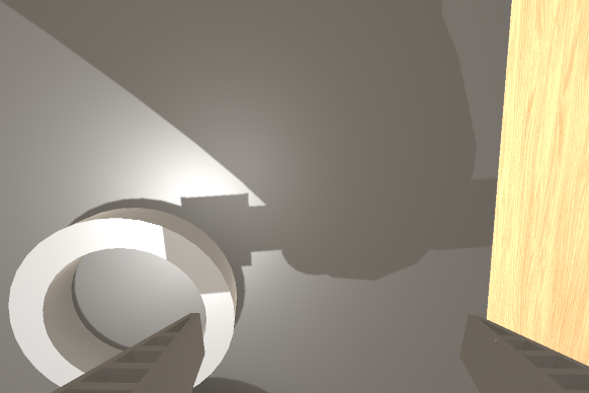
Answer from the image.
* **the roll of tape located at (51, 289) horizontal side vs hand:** Left
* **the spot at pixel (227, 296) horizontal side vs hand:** Left
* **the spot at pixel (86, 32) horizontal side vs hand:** Left
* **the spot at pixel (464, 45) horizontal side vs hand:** Right
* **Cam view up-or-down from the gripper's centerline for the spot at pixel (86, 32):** Up
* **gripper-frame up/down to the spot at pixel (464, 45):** Up by 0.112 m
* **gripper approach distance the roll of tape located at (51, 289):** 0.033 m
